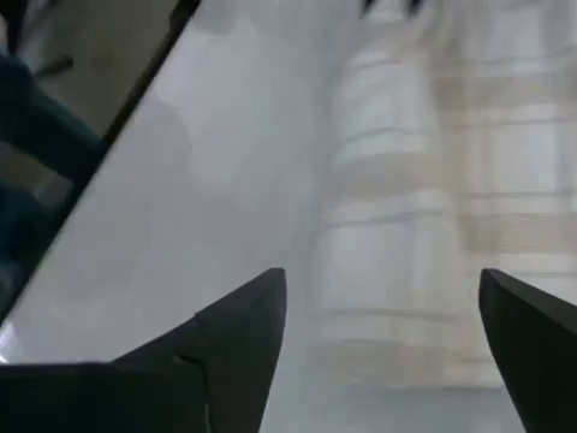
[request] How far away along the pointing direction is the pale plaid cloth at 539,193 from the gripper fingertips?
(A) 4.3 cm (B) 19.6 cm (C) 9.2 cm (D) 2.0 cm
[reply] (C) 9.2 cm
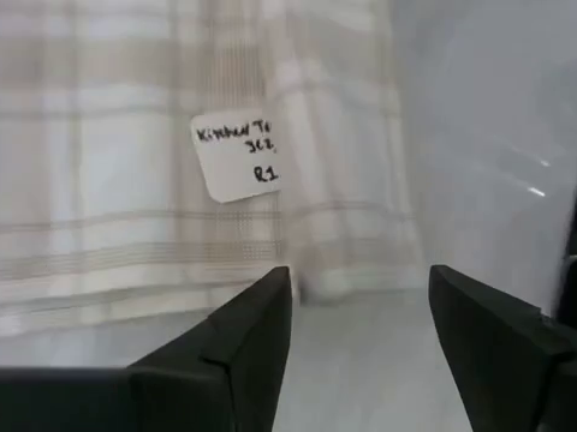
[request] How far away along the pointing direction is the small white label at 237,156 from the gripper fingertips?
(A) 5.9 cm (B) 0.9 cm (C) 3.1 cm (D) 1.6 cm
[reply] (A) 5.9 cm
